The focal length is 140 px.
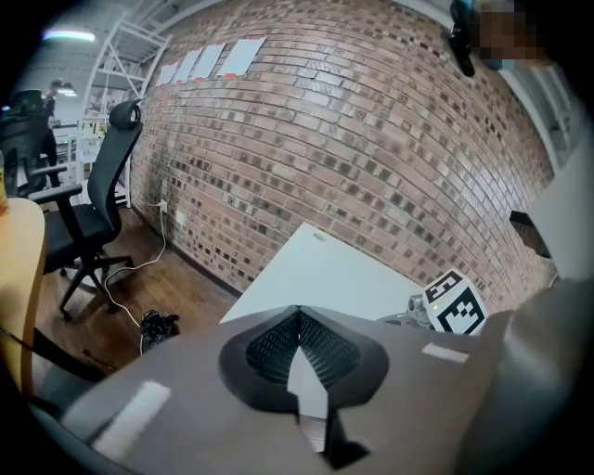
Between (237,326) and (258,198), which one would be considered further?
(258,198)

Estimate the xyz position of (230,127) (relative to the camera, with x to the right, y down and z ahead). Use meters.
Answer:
(-0.339, -0.562, 0.574)

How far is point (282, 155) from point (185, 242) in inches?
38.31

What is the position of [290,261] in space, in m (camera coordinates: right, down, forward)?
(-0.014, 0.061, 0.339)

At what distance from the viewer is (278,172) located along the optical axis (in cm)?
60.2

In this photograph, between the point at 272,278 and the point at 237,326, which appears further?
the point at 272,278

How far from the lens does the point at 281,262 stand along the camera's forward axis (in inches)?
12.58

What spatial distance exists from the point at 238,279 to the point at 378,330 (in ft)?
3.203

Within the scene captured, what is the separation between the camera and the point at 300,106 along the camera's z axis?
18.88 inches

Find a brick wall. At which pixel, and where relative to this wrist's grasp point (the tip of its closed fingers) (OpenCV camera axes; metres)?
(371, 140), offset (0.300, -0.447, 0.357)

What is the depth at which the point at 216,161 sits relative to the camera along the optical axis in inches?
25.75

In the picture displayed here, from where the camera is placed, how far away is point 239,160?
62.3 centimetres

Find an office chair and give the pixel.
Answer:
[84,214]

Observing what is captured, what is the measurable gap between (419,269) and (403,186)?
437 mm

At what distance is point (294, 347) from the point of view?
0.092m

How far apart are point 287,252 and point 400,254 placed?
1.899ft

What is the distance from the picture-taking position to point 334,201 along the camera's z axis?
1.933 feet

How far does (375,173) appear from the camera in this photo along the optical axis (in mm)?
508

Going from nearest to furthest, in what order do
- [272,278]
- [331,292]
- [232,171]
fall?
1. [272,278]
2. [331,292]
3. [232,171]
